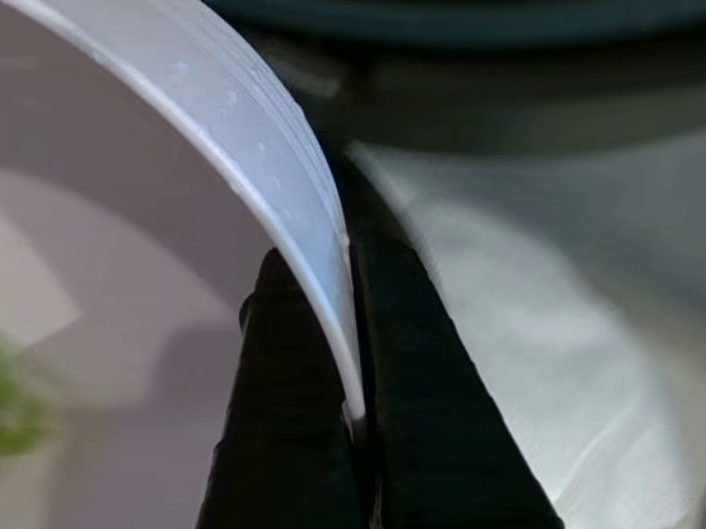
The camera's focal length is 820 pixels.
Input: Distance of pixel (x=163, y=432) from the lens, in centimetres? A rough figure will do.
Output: 18
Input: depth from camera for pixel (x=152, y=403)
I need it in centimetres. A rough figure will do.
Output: 18
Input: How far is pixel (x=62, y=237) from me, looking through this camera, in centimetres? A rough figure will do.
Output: 17
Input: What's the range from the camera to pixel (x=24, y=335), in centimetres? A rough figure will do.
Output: 18
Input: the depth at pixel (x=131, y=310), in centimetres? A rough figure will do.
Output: 17
